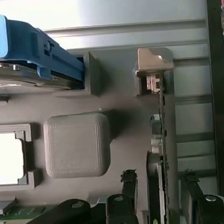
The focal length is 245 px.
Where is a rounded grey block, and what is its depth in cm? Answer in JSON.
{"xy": [77, 144], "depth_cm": 11.2}
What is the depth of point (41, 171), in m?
0.251
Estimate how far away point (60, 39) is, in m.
0.256
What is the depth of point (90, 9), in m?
0.255
